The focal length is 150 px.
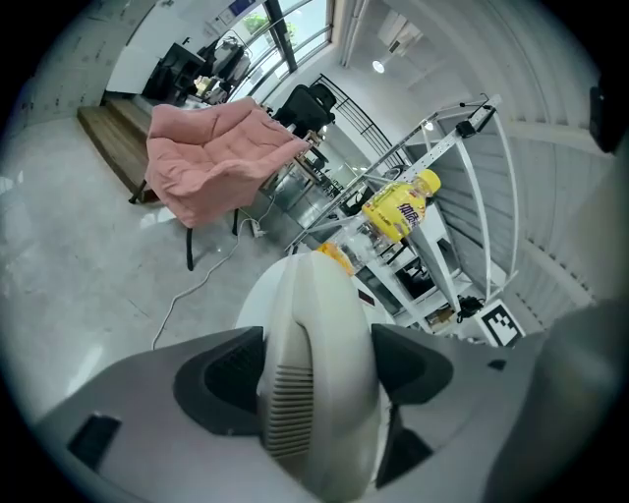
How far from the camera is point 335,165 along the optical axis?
5.927 metres

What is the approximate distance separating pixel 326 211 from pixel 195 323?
1173 millimetres

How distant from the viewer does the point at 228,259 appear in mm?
907

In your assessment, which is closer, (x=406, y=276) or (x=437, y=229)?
(x=406, y=276)

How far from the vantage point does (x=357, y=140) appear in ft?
17.428

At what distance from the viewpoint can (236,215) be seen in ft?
3.321

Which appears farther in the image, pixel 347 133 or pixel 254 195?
pixel 347 133

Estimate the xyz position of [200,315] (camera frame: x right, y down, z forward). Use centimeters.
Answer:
(-57.6, 32.0, 58.1)

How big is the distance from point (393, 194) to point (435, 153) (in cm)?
72.1

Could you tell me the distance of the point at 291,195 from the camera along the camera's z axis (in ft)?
5.882

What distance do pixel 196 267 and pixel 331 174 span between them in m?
6.421

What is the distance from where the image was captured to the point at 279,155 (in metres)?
0.753

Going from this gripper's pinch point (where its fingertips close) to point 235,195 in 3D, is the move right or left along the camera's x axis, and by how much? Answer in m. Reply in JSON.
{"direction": "left", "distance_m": 0.417}

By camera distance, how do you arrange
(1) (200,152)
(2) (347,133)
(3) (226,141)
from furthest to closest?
(2) (347,133), (3) (226,141), (1) (200,152)

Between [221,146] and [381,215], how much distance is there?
1079 mm

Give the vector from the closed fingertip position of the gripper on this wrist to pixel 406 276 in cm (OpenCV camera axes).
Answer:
(169.8, 43.4, 243.4)

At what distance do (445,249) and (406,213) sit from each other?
21.281 feet

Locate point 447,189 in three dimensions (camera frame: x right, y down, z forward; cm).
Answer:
(101.8, -48.4, 87.5)

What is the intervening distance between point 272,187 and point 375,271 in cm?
132.6

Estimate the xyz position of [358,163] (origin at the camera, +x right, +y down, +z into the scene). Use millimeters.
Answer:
(1828, -3879, 5843)

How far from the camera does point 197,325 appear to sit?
54.3cm

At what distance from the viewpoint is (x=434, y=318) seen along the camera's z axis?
329.4 cm

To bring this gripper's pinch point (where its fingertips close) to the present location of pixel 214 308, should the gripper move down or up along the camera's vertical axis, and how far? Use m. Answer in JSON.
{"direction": "down", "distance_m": 0.253}

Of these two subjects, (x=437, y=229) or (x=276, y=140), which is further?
(x=437, y=229)

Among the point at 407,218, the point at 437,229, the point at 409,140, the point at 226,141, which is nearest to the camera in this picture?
the point at 407,218

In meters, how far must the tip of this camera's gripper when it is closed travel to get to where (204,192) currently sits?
0.645

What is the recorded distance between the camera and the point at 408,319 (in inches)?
79.55
